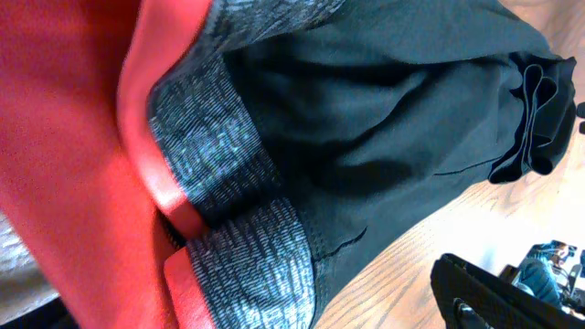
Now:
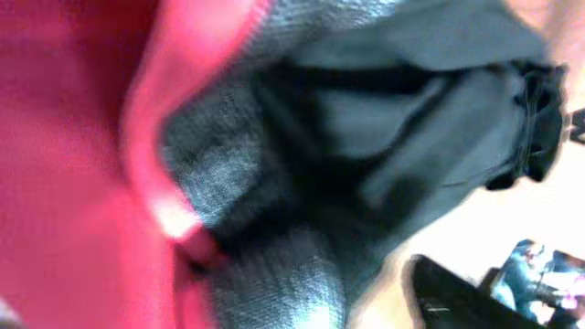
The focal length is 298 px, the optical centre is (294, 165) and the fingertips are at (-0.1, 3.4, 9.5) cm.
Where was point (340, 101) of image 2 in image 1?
[323, 90]
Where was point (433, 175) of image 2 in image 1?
[422, 163]
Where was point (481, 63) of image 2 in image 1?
[470, 57]
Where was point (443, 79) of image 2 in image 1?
[430, 71]
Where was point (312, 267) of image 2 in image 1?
[293, 231]
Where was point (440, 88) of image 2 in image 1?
[427, 79]
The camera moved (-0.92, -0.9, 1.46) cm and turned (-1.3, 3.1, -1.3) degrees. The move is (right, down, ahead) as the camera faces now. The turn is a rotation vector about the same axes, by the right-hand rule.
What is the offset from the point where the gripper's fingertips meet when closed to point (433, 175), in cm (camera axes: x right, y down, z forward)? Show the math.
Same point in image 1: (422, 163)
Lens distortion: small
Without the rotation = (422, 163) rotated by (1.3, -3.1, 1.3) degrees = (403, 159)
Parallax in x = 403 - 433 = -30 px
Pixels from centre = 403 - 294 = 109 px
Depth = (focal length * move right - pixels from centre * move ahead) / parallax = (298 * (-0.92) - 109 * 1.46) / (-30) = (-274.16 - 159.14) / (-30) = -433.3 / (-30) = 14.4 cm
Right of the camera = (x - centre x) * depth / focal length = (433 - 294) * 14.4 / 298 = 6.7 cm
Down from the camera = (y - centre y) * depth / focal length = (175 - 165) * 14.4 / 298 = 0.5 cm
From the fingertips = (right, down, depth) - fingertips = (6.7, 0.5, 14.4) - (-0.1, 3.4, 9.5) = (6.8, -2.9, 4.9) cm
Between the fingers? no
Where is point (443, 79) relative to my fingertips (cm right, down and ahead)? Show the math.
Same point in image 1: (430, 71)
Lens distortion: small
Without the rotation = (430, 71) rotated by (1.3, -3.1, 1.3) degrees = (414, 69)
Parallax in x = 414 - 443 = -29 px
Pixels from centre = 414 - 294 = 120 px
Depth = (focal length * move right - pixels from centre * move ahead) / parallax = (298 * (-0.92) - 120 * 1.46) / (-29) = (-274.16 - 175.2) / (-29) = -449.36 / (-29) = 15.5 cm
Right of the camera = (x - centre x) * depth / focal length = (443 - 294) * 15.5 / 298 = 7.8 cm
Down from the camera = (y - centre y) * depth / focal length = (79 - 165) * 15.5 / 298 = -4.5 cm
From the fingertips = (right, down, depth) - fingertips = (7.8, -4.5, 15.5) - (-0.1, 3.4, 9.5) = (7.9, -7.9, 6.0) cm
Between the fingers? no
